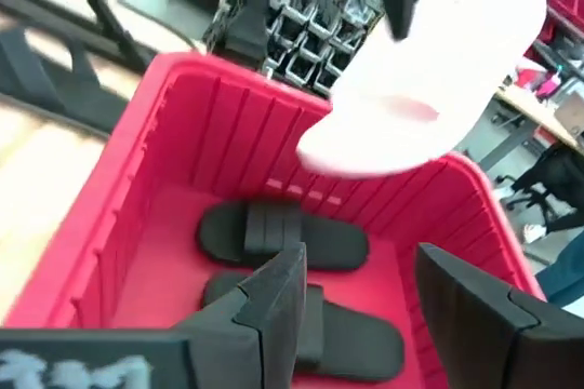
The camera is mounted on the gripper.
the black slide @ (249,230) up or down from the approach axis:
down
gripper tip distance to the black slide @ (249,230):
36.7 centimeters
